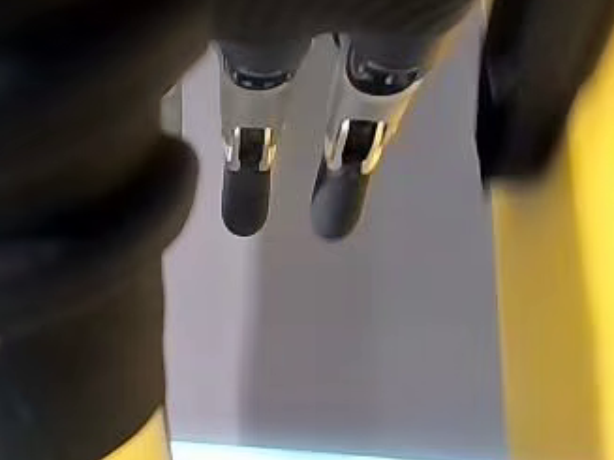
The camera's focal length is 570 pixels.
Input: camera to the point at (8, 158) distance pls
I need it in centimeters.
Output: Close to 5 centimeters.
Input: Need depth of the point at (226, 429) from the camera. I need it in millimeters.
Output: It's roughly 748 millimeters from the lens.
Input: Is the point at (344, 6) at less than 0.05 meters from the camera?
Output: no
